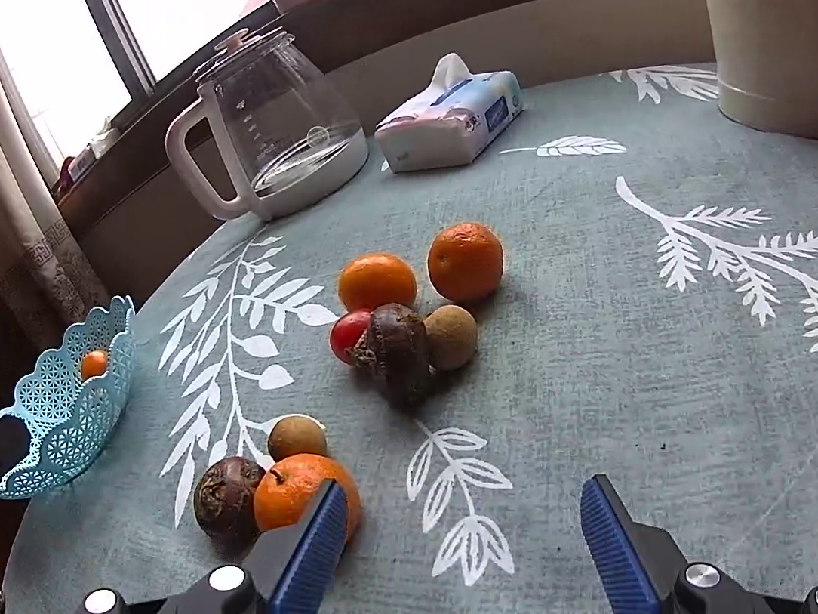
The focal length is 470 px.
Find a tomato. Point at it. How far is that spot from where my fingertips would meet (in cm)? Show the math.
Where the fingertips would meet: at (469, 493), depth ≈ 12.9 cm
Tomato: at (349, 335), depth ≈ 21.3 cm
Forward = object depth − fingertip depth = 21.3 − 12.9 = 8.4 cm
Right of the fingertips ≈ -5.5 cm
Down from the fingertips ≈ -5.0 cm
Straight-line distance = √(forward² + right² + down²) = √(8.4² + (-5.5)² + (-5.0)²) = 11.2 cm
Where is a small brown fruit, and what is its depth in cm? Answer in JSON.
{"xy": [296, 436], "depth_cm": 18.1}
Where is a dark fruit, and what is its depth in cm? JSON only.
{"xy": [226, 498], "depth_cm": 17.0}
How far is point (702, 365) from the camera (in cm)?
15.9
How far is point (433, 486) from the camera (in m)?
0.165
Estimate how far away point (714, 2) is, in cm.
23.4
